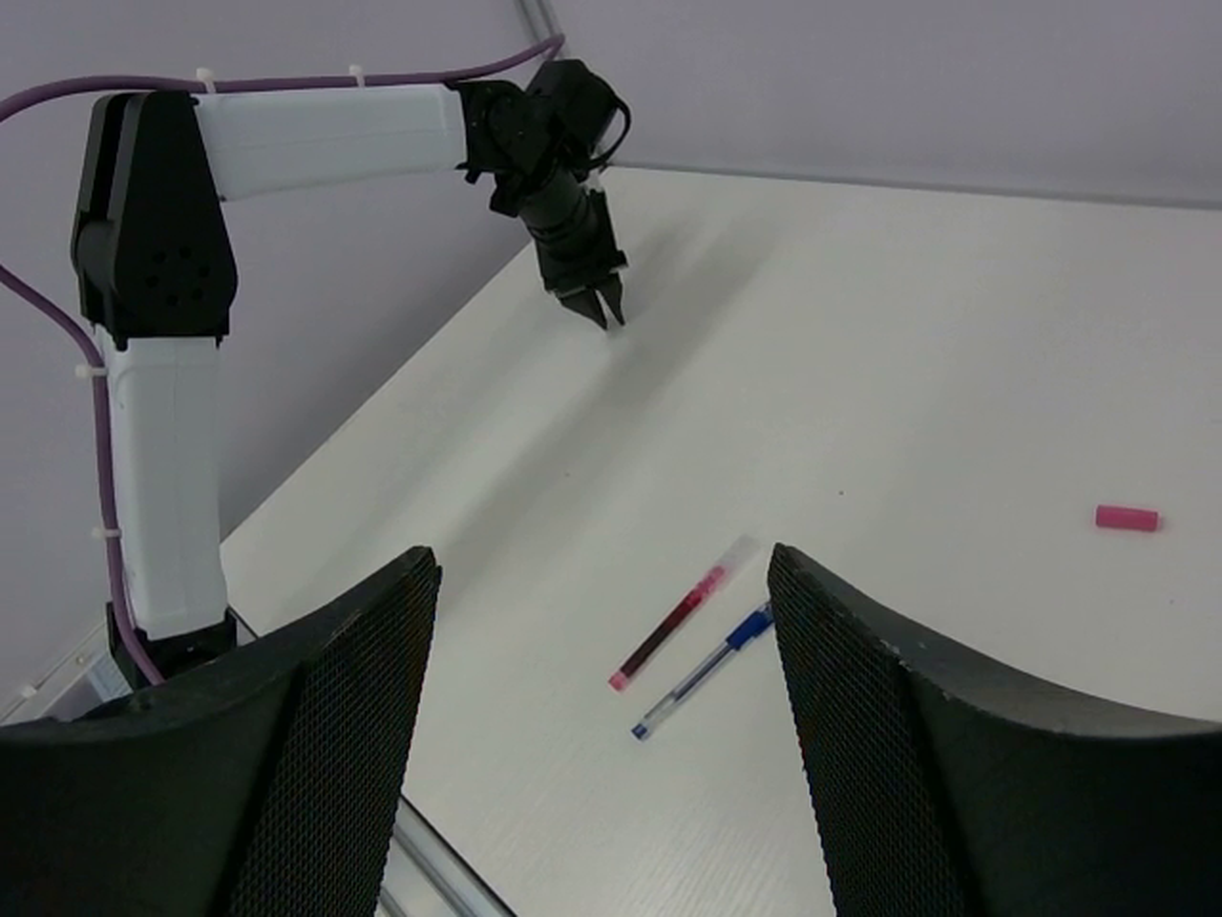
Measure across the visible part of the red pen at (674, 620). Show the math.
Real span ~ 14.4 cm
Endpoints: (611, 686), (753, 539)
Span in the image = sqrt((753 - 611)**2 + (686 - 539)**2) = 204 px
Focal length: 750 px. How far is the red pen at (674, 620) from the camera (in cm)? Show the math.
Depth = focal length * real span / span in the image = 750 * 14.4 / 204 = 52.9 cm
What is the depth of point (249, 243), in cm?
76.2
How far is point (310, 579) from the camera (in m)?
0.687
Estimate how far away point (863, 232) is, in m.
0.716
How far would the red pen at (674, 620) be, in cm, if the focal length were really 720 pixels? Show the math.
Depth = focal length * real span / span in the image = 720 * 14.4 / 204 = 50.8 cm
